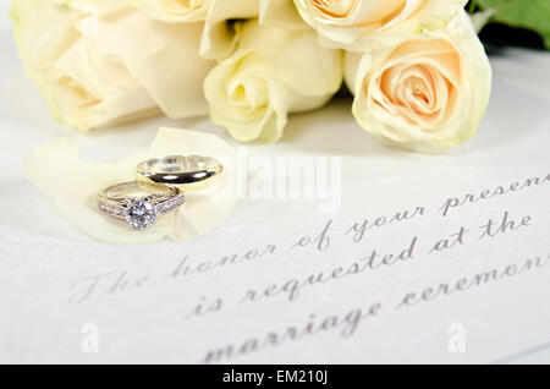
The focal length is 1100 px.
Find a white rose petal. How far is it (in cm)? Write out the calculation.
Position in the image: (121, 170)
Edge pixels: (28, 177), (236, 192)
Span in the image = sqrt((236 - 28)^2 + (192 - 177)^2) = 209 px
True span: about 5.2 cm
Distance from the camera = focal length * true span / span in the image = 1100 * 5.2 / 209 = 27.4 cm
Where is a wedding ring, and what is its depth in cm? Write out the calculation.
Position in the image: (138, 203)
Edge pixels: (98, 203), (182, 202)
Span in the image = sqrt((182 - 98)^2 + (203 - 202)^2) = 84 px
True span: about 2.0 cm
Distance from the camera = focal length * true span / span in the image = 1100 * 2.0 / 84 = 26.2 cm
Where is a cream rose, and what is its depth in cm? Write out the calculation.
Position in the image: (423, 88)
Edge pixels: (353, 109), (490, 69)
Span in the image = sqrt((490 - 353)^2 + (109 - 69)^2) = 143 px
True span: about 3.7 cm
Distance from the camera = focal length * true span / span in the image = 1100 * 3.7 / 143 = 28.5 cm
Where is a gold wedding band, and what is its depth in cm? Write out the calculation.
Position in the image: (180, 171)
Edge pixels: (136, 173), (221, 171)
Span in the image = sqrt((221 - 136)^2 + (173 - 171)^2) = 85 px
True span: about 2.2 cm
Distance from the camera = focal length * true span / span in the image = 1100 * 2.2 / 85 = 28.5 cm
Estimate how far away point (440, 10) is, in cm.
26.6
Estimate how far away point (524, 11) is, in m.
0.361
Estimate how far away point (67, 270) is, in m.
0.244
